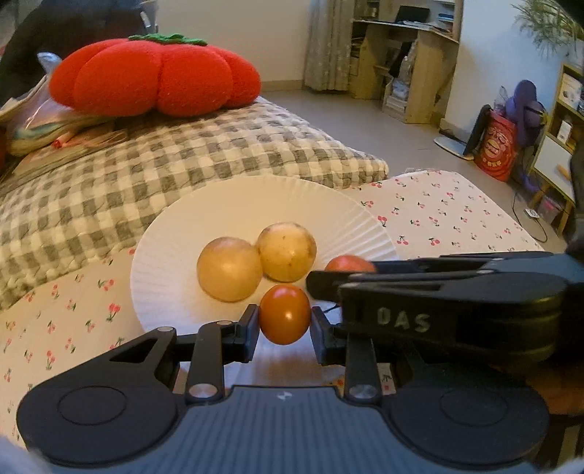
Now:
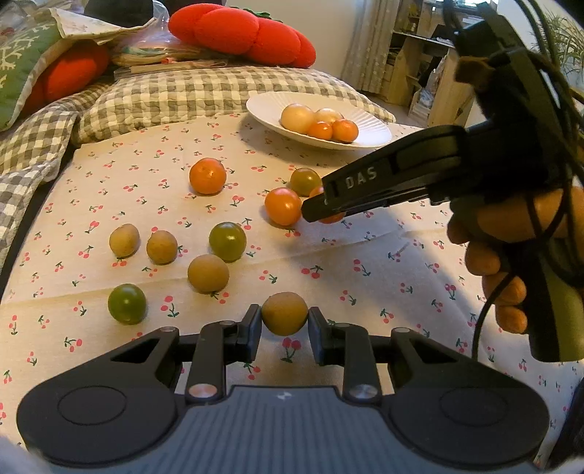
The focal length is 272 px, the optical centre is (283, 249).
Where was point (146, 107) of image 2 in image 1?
[22, 263]
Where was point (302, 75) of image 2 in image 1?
[237, 133]
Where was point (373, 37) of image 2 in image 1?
[332, 29]
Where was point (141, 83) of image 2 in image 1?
[13, 214]
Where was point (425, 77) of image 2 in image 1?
[396, 66]
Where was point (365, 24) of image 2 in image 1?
[322, 17]
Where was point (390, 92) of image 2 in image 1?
[358, 87]
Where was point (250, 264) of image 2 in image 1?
out of view
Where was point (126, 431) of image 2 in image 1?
on the gripper
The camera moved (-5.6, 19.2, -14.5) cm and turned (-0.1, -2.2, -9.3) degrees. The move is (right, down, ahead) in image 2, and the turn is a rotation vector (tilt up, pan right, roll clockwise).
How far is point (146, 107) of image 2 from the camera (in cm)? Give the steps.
Match in image 1: (22, 263)
Lens distortion: too large to triangulate
Depth by eye: about 34.3 cm
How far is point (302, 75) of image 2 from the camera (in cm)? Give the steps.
Match in image 1: (237, 133)
Lens distortion: too large to triangulate
Depth by eye: about 44.9 cm
